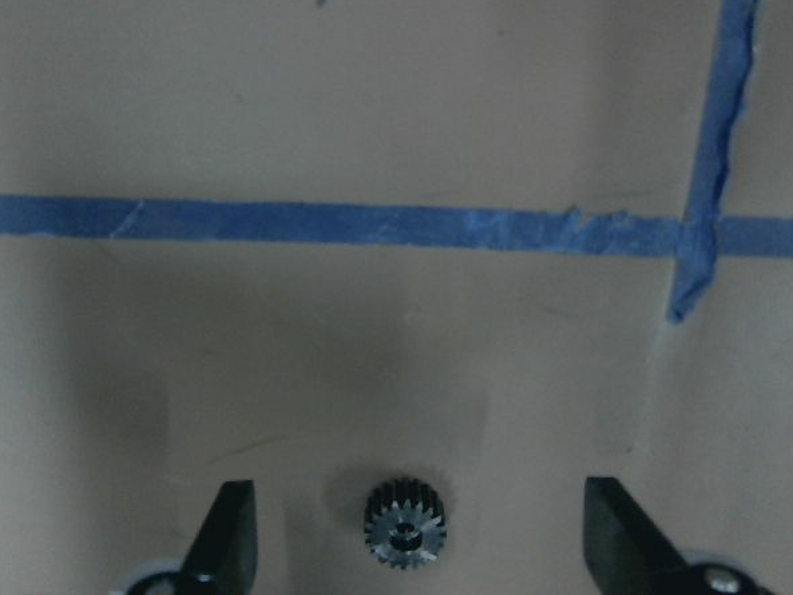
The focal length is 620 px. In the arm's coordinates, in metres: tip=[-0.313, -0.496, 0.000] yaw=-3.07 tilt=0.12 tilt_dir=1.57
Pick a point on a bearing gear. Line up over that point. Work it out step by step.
Bearing gear: pixel (405, 527)
Where the gripper would land: (414, 480)
Offset right in the picture ~ -0.003 m
Offset up in the picture ~ -0.012 m
Picture right, in the arm's axes = (cos(yaw), sin(yaw)) = (cos(-3.07), sin(-3.07)) = (-0.997, -0.072)
Picture up, in the arm's axes = (-sin(yaw), cos(yaw)) = (0.072, -0.997)
Move = offset right * picture right + offset up * picture up = -0.003 * (-0.997, -0.072) + (-0.012) * (0.072, -0.997) = (0.002, 0.012) m
New position = tip + move = (-0.313, -0.496) + (0.002, 0.012) = (-0.311, -0.484) m
Length of the move = sqrt(0.002**2 + 0.012**2) = 0.012 m
Lined up already (within 0.02 m)? 0.012 < 0.02, so yes
